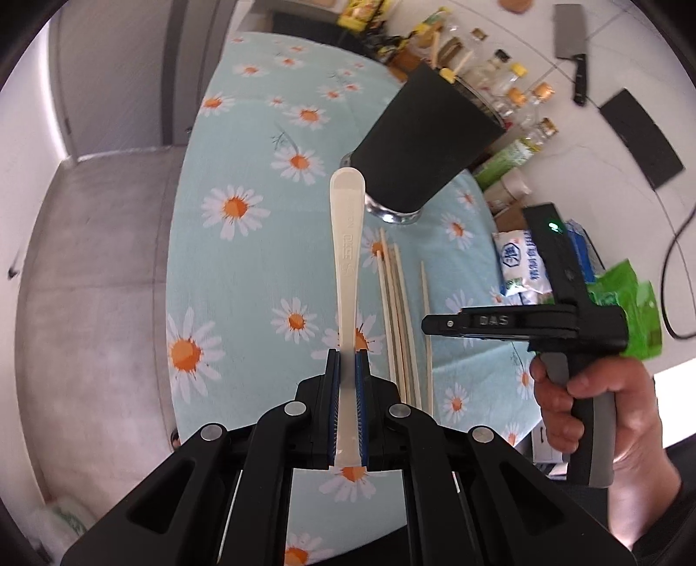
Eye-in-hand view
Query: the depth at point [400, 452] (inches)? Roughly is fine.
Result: Around 3 inches.
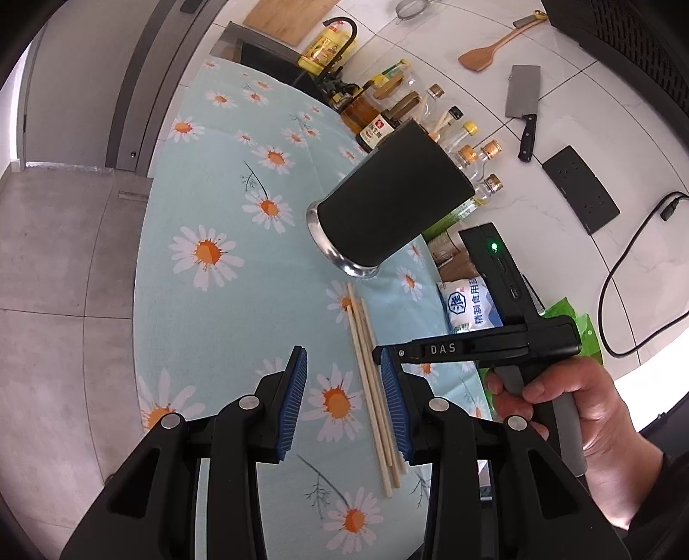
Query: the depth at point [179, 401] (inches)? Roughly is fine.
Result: Around 5 inches.
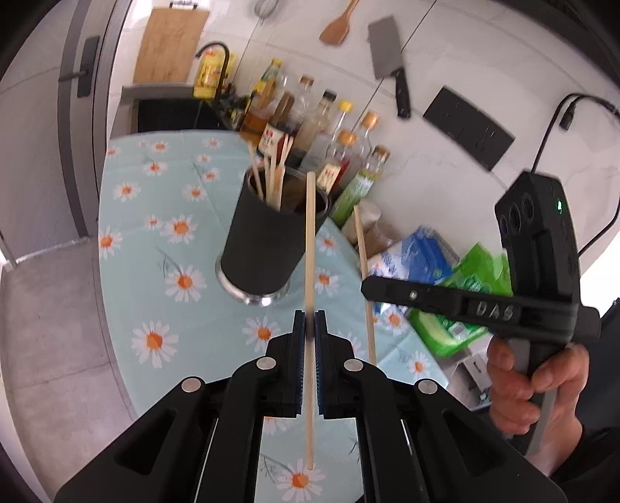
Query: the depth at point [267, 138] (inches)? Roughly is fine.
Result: Around 23 inches.
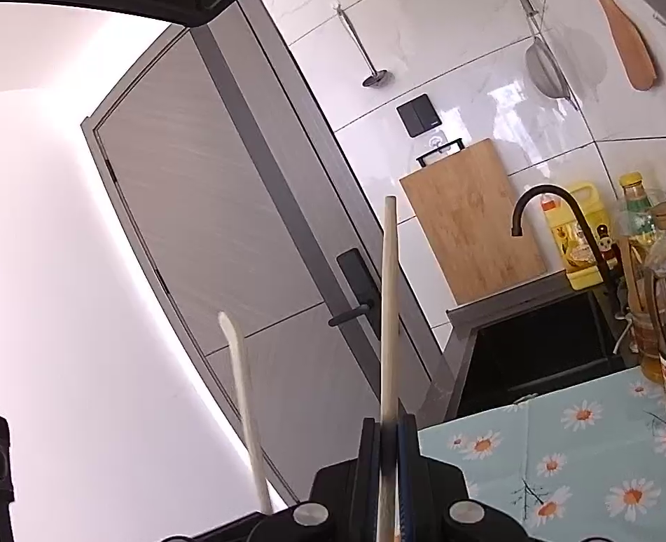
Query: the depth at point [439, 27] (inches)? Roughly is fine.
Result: Around 37 inches.
